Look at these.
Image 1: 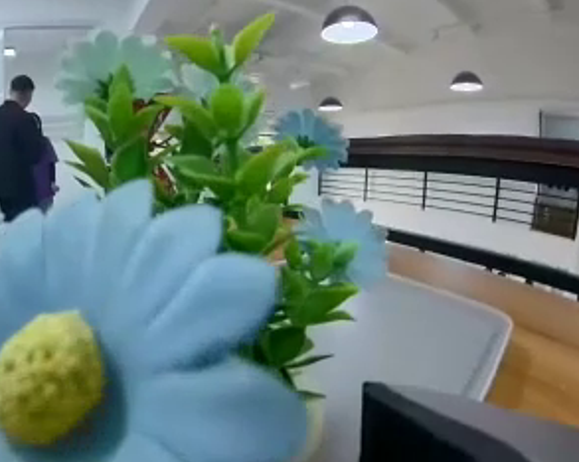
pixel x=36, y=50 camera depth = 1.9m
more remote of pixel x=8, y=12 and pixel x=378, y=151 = Pixel x=8, y=12
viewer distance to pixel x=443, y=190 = 6.7m
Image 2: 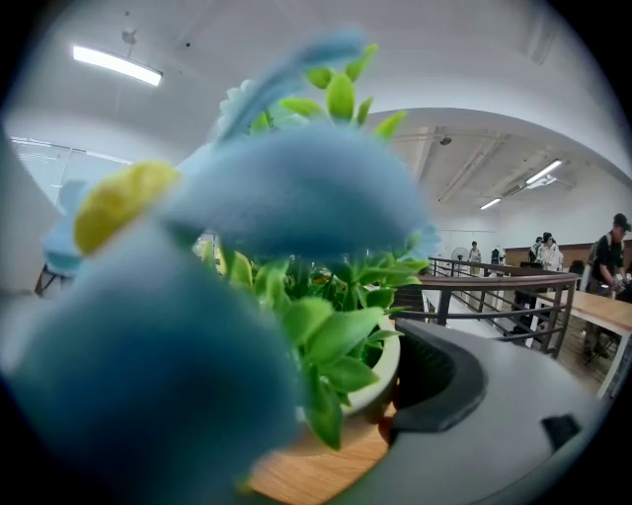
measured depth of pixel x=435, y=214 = 5.4m
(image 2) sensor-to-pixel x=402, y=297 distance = 4.6m
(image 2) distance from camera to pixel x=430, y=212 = 5.5m
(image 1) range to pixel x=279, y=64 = 6.6m
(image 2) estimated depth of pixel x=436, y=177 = 3.7m
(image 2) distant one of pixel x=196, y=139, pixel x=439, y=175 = Pixel x=439, y=175
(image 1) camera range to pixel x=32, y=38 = 1.8m
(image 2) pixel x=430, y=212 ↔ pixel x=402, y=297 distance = 4.0m
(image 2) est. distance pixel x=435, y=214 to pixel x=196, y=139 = 8.3m
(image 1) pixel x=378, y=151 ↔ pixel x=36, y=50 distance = 3.2m
